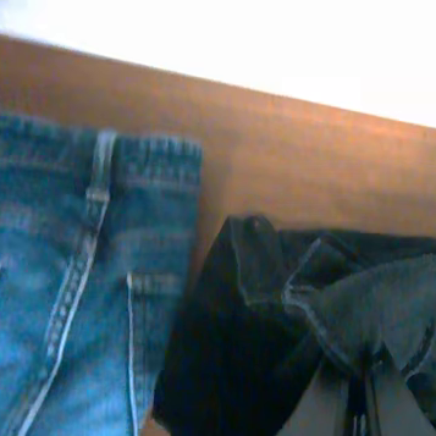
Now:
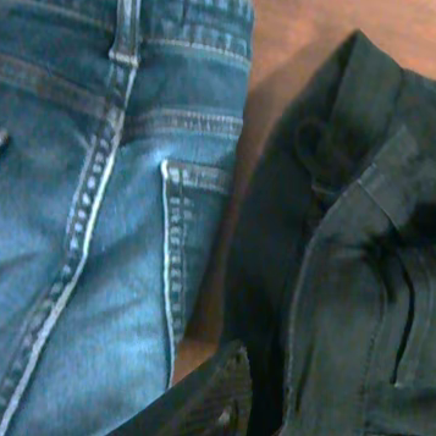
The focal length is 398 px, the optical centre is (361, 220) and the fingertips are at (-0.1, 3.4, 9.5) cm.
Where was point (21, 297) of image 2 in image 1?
[3, 401]
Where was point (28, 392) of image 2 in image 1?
out of view
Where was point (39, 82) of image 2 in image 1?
[30, 222]
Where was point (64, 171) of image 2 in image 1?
[46, 290]
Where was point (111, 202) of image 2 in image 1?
[84, 311]
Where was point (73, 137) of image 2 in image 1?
[55, 262]
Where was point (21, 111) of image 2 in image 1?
[13, 246]
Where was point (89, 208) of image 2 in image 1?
[65, 318]
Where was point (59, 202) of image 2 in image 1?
[40, 316]
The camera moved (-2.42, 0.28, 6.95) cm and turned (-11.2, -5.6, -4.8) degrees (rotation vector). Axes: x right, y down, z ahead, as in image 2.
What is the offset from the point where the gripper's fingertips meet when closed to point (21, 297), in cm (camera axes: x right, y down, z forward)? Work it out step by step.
Same point in image 1: (3, 401)
Lens distortion: small
With the camera's turn undone = (3, 401) rotated by (11.2, 5.6, 4.8) degrees = (76, 280)
Shift in x = 76 - 21 = 55 px
Pixels from centre = 76 - 361 = -285 px
Depth = (focal length * move right - pixels from centre * move ahead) / shift = (398 * (-2.42) - (-285) * 6.95) / 55 = (-963.16 - (-1980.75)) / 55 = 1017.59 / 55 = 18.5 cm
Right of the camera ≈ -16.1 cm
Down from the camera ≈ 3.7 cm
From the fingertips = (right, down, depth) - fingertips = (-16.1, 3.7, 18.5) - (-0.1, 3.4, 9.5) = (-16.0, 0.3, 9.0) cm
Between the fingers? no
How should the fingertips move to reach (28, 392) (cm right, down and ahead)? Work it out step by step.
Same point in image 1: out of view, so can't triangulate
Depth by eye ≈ 16.6 cm
Right of the camera ≈ -14.1 cm
Down from the camera ≈ 7.3 cm
From the fingertips = (right, down, depth) - fingertips = (-14.1, 7.3, 16.6) - (-0.1, 3.4, 9.5) = (-14.0, 3.9, 7.1) cm
Between the fingers? no
